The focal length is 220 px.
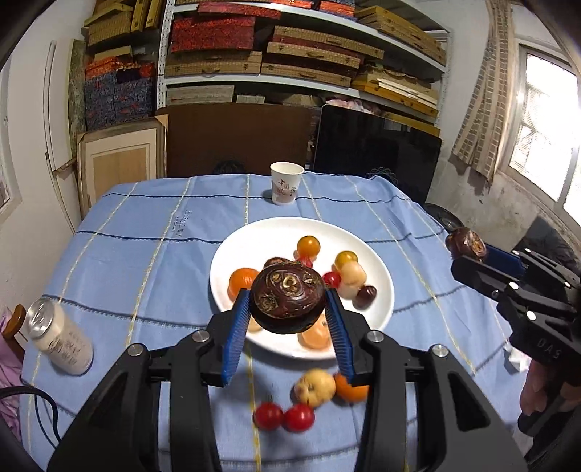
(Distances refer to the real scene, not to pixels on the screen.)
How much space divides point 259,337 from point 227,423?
0.106 m

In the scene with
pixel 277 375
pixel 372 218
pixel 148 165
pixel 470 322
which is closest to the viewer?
pixel 277 375

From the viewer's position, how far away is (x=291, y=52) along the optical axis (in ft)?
2.934

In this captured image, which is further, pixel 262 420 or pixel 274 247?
pixel 274 247

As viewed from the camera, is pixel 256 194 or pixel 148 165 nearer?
pixel 256 194

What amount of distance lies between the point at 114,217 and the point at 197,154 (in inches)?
34.56

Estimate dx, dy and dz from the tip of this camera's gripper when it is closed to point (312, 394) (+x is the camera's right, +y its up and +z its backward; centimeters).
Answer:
(2.4, -11.3, -4.5)

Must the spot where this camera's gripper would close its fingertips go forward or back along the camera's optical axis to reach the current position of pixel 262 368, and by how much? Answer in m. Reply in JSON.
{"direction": "forward", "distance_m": 0.090}

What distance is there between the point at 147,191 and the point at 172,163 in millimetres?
765

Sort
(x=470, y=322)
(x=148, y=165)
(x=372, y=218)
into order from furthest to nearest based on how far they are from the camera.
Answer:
(x=148, y=165) > (x=372, y=218) > (x=470, y=322)

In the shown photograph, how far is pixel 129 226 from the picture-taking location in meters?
0.370

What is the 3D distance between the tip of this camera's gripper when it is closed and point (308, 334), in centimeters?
12.1

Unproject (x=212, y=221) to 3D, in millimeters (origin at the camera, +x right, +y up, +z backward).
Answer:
(-147, 36, -421)

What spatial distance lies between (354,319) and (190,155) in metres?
1.289

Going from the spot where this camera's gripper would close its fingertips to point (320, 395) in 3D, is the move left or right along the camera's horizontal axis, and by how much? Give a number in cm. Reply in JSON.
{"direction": "right", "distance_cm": 3.2}

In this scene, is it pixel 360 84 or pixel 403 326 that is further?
pixel 360 84

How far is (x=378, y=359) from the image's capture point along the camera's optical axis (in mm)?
63

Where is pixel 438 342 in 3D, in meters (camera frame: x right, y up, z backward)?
(0.230, -0.156, -0.255)

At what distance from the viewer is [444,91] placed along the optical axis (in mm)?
1147

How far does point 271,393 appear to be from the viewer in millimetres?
197

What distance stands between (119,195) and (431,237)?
2.616 ft

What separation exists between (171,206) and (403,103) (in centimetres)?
148.6

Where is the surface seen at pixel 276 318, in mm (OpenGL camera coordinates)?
(-5, -38, -104)

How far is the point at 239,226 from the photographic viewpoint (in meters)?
0.421

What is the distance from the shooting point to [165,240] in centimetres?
36.0

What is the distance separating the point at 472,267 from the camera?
0.108 m

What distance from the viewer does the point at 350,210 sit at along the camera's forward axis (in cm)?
52.6
